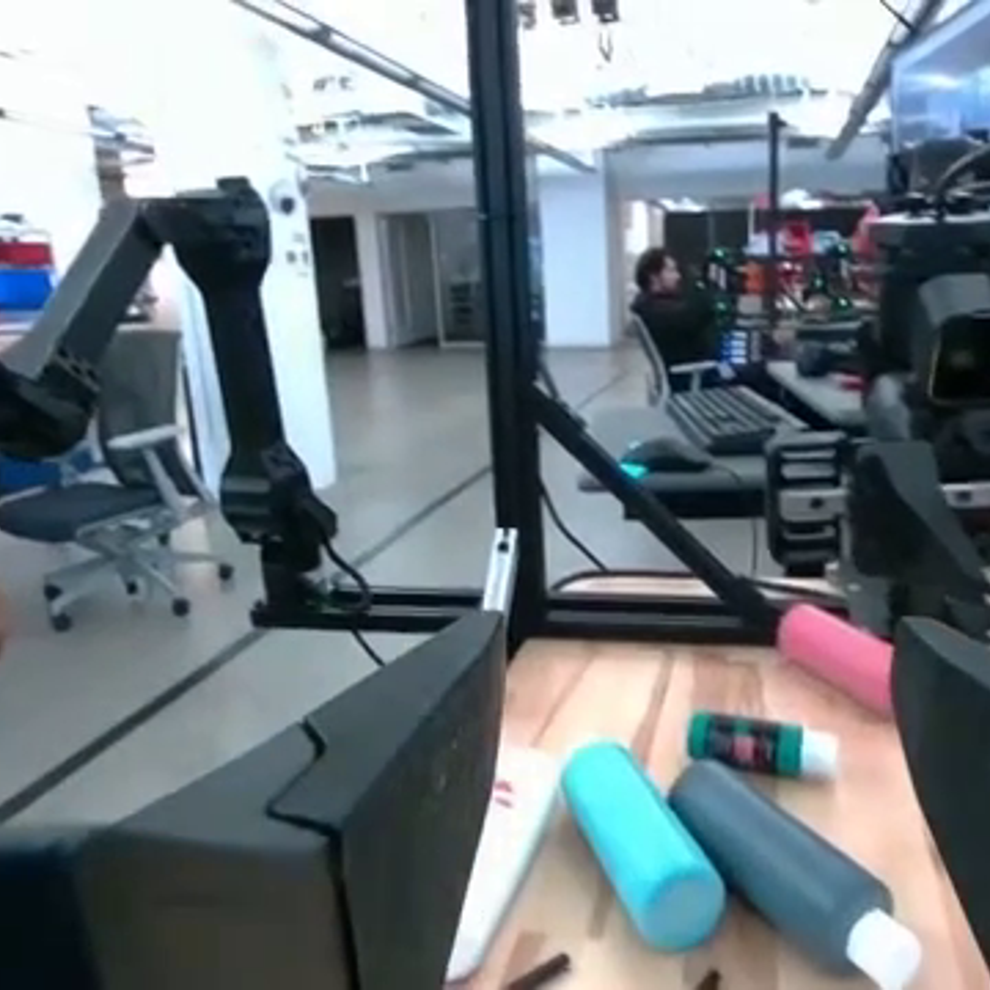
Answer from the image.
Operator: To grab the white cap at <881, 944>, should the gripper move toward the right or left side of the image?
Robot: right
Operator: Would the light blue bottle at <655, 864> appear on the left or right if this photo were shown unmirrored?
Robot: right
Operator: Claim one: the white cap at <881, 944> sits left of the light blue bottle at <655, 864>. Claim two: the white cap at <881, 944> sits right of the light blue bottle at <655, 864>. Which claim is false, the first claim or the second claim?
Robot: the first claim
